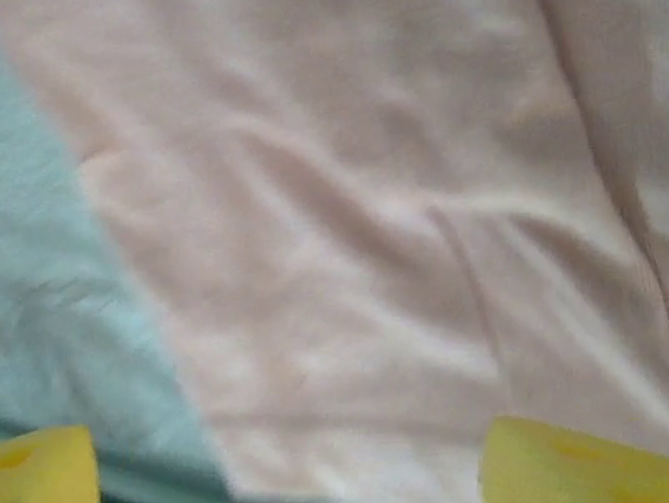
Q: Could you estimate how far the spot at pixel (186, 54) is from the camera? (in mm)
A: 145 mm.
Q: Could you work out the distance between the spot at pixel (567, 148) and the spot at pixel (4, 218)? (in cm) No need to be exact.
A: 20 cm.
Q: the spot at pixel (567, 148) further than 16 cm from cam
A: No.
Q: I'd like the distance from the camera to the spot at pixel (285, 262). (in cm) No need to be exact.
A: 17 cm.
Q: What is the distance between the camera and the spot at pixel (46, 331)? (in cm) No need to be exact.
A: 26 cm.
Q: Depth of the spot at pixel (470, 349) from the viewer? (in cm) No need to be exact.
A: 15 cm.
